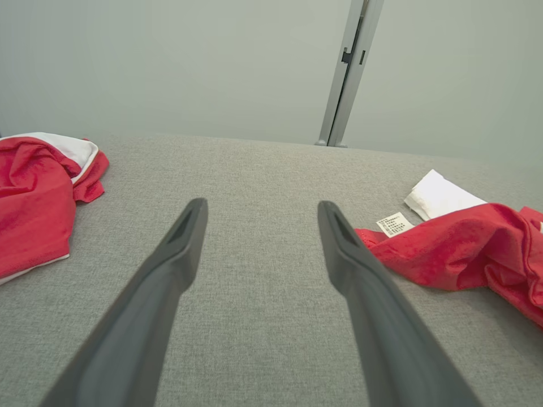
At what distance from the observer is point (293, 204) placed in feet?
1.032

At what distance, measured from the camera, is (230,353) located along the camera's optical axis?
18.3cm

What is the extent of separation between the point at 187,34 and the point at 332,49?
374 millimetres

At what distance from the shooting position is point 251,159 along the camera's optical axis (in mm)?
398

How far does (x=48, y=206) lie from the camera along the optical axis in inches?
8.71

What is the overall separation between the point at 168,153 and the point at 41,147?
154mm

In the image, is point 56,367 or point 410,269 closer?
point 56,367

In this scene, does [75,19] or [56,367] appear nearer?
[56,367]

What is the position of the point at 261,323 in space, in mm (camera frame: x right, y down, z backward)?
(-8, 87, -202)

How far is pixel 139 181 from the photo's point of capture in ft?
1.025

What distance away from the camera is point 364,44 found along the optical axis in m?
0.718

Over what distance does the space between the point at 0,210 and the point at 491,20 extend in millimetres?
1051

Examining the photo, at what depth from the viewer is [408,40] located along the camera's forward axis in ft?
2.364

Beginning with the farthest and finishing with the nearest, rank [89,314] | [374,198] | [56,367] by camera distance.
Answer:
[374,198] > [89,314] > [56,367]

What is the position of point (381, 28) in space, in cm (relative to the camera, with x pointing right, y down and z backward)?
(28.0, -44.6, -69.7)

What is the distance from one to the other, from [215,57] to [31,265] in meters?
0.659

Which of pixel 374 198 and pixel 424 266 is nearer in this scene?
pixel 424 266

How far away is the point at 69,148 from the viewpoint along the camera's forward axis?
0.889ft

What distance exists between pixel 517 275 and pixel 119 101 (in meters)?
0.862

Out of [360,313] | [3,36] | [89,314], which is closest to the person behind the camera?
[360,313]

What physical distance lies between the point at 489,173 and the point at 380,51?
42.8cm

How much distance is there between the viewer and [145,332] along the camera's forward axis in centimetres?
6.1

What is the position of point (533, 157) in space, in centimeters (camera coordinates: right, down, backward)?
(90.7, -15.8, -97.2)
